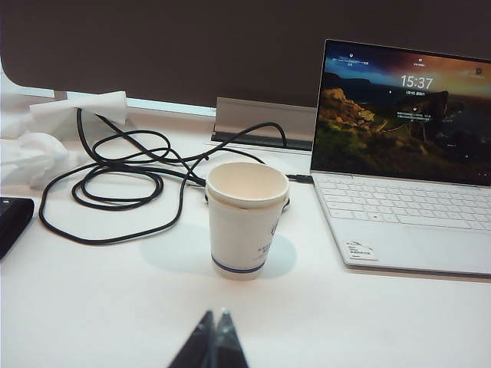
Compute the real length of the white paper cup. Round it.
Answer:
0.11 metres
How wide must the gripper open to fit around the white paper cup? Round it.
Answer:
0.06 metres
